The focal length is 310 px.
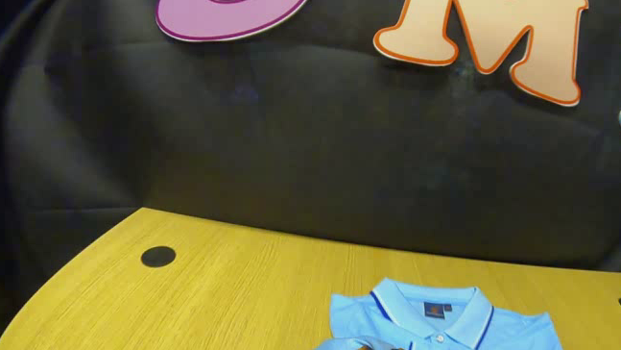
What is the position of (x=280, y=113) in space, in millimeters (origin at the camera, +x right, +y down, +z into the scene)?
(-44, -97, 424)

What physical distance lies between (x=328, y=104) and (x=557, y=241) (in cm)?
46.4

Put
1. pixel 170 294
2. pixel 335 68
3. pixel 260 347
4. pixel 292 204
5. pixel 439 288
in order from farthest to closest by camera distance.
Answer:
pixel 292 204, pixel 335 68, pixel 439 288, pixel 170 294, pixel 260 347

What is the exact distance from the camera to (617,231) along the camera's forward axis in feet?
1.215

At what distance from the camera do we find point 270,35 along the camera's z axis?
0.389 m

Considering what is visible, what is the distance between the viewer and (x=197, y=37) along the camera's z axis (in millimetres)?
397

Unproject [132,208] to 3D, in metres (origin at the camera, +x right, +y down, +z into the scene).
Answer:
(-0.337, 0.049, 0.504)

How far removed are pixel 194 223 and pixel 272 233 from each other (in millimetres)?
132

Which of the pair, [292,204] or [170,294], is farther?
[292,204]

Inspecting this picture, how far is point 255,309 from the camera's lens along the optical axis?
0.301m

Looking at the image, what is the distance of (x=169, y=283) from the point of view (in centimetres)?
32.6

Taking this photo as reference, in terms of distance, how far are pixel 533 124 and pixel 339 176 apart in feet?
1.002

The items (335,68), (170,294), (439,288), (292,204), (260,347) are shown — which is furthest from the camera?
(292,204)

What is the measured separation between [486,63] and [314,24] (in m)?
0.242

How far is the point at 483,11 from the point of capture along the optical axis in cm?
33.2

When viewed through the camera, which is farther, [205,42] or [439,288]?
[205,42]

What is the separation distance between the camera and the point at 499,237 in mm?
410

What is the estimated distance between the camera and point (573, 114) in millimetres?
345

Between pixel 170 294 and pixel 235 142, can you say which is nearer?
pixel 170 294

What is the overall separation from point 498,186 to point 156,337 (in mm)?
495

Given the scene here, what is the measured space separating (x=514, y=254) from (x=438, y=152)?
0.243m

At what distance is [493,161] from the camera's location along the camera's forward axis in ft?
1.278

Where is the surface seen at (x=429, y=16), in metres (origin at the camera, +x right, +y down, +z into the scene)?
(0.140, -0.255, 0.350)
